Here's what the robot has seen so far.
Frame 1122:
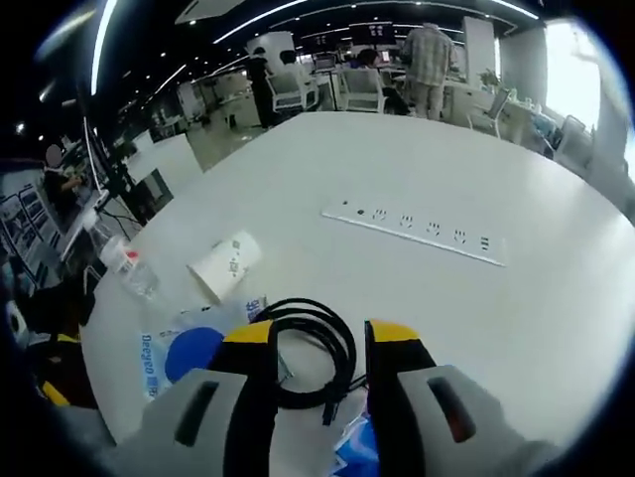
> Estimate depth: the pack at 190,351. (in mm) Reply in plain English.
Somewhere near 181 millimetres.
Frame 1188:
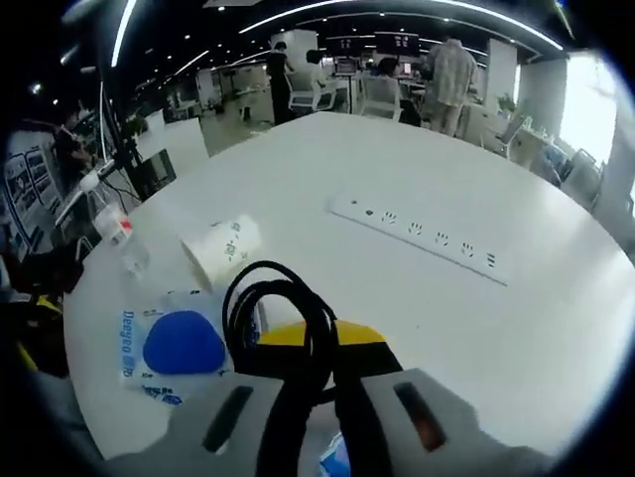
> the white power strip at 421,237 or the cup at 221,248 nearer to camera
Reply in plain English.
Should be the cup.
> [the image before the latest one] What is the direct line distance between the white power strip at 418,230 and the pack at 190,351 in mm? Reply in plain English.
Somewhere around 348 millimetres.
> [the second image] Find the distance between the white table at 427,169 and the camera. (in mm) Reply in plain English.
The depth is 402 millimetres.
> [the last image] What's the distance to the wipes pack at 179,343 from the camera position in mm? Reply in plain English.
Somewhere near 157 millimetres.
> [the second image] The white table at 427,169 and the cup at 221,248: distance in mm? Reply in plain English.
About 423 millimetres apart.
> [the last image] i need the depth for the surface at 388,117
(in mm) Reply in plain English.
Roughly 1892 millimetres.
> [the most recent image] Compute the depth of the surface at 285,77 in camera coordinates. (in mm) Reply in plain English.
About 2271 millimetres from the camera.
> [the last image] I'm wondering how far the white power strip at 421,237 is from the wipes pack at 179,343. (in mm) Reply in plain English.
Looks like 319 millimetres.
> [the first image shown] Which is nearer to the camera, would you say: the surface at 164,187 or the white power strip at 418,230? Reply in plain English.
the white power strip at 418,230
